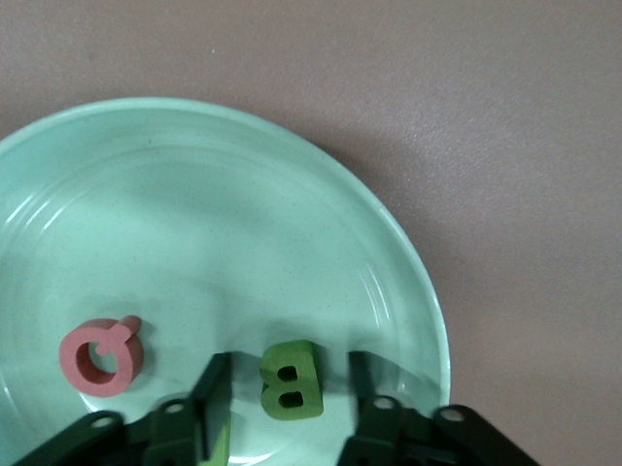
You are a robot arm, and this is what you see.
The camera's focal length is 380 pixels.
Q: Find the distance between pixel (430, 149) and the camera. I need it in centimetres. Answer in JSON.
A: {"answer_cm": 13.5}
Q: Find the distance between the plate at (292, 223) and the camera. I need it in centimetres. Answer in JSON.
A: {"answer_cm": 13.9}
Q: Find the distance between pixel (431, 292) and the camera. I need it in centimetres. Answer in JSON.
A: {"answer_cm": 11.7}
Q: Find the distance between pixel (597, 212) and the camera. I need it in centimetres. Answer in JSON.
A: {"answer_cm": 13.6}
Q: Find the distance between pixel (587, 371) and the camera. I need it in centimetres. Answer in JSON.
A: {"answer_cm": 14.8}
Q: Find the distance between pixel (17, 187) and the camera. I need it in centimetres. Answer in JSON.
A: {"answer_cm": 13.1}
